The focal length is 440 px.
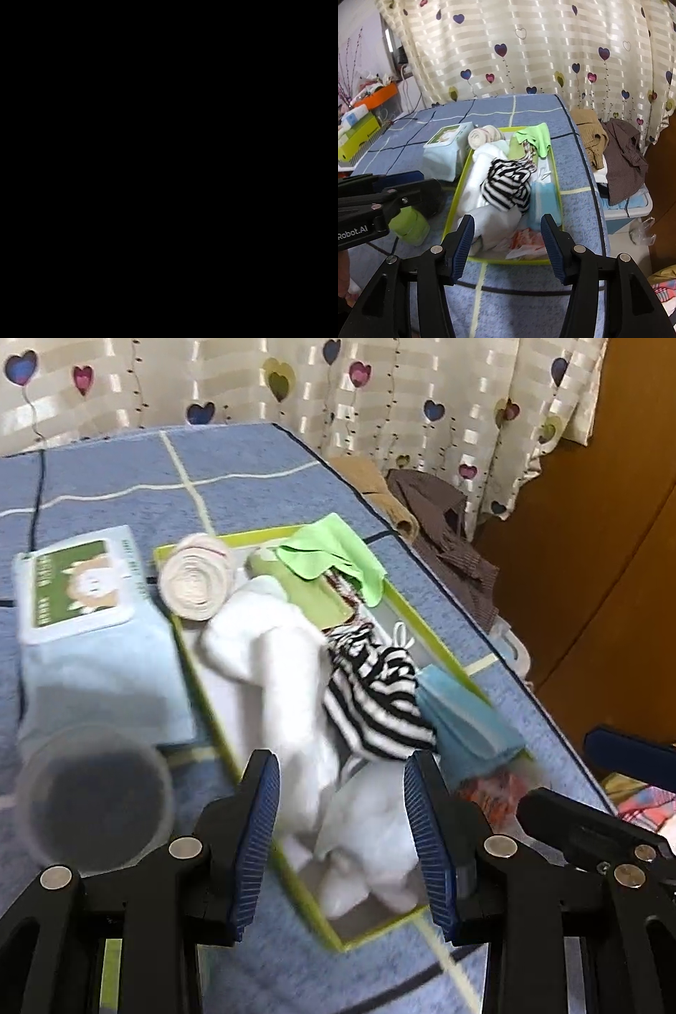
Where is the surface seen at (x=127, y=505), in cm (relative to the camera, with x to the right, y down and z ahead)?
(-20.6, -16.4, 37.2)

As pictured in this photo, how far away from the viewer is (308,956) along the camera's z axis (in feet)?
0.591

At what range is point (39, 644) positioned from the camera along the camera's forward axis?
0.173m

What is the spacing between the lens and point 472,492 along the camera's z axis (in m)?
0.913

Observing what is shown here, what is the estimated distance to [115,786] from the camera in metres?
0.161

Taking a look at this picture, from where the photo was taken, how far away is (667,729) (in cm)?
78.6

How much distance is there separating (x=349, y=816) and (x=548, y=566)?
966mm

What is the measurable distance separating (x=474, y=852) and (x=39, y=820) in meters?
0.161

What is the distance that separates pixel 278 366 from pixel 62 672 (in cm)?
61.8

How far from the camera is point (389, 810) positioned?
184 millimetres

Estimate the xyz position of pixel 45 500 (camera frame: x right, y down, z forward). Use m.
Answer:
(-0.304, -0.177, 0.356)

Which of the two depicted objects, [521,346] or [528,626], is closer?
[521,346]

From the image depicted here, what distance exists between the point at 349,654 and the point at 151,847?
0.132 m

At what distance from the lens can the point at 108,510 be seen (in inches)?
14.30

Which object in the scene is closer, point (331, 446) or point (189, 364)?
point (189, 364)

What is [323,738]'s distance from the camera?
21.7cm

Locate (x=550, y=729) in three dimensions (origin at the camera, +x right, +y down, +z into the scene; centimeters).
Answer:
(15.6, 4.0, 29.5)

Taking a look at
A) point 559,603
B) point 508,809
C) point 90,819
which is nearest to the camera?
point 90,819

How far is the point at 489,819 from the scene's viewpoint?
208 millimetres

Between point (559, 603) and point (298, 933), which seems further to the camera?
point (559, 603)

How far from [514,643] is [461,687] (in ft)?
2.311

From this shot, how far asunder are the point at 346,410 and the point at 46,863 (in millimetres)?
796

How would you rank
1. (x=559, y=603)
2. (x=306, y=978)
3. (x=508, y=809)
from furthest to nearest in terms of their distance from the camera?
(x=559, y=603) > (x=508, y=809) > (x=306, y=978)
